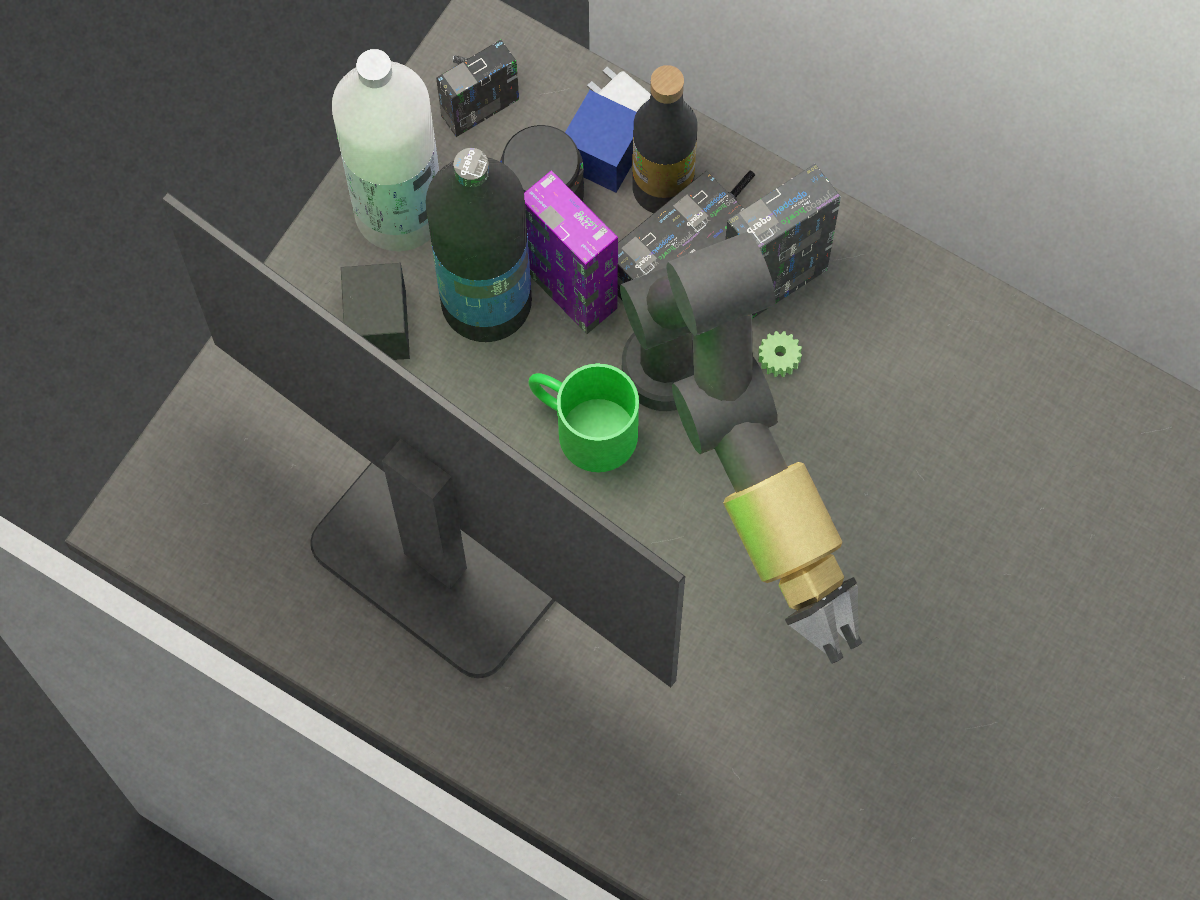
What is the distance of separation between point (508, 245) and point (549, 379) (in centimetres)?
15.5

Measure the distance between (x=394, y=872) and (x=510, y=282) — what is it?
54.5 centimetres

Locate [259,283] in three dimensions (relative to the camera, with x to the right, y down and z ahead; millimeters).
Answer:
(-275, -134, 2271)

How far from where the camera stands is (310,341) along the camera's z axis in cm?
231.4

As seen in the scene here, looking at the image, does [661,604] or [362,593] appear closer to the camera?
[661,604]

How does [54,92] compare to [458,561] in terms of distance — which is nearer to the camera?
[458,561]

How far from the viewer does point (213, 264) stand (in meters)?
2.323

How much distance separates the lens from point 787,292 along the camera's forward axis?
2.705 metres

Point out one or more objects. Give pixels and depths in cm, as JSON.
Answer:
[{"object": "box", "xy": [377, 306], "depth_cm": 263.8}]

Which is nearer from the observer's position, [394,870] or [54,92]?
[394,870]

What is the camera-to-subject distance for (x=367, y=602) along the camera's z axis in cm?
261.7

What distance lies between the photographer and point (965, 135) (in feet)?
10.067

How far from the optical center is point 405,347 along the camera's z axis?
266.6cm

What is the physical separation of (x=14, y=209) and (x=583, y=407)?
1.295 meters

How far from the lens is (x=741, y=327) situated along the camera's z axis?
2252 mm

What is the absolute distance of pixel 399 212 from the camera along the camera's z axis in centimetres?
264.5

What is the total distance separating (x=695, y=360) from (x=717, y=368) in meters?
0.024

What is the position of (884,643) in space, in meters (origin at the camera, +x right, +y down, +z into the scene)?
(0.263, 0.179, 2.602)
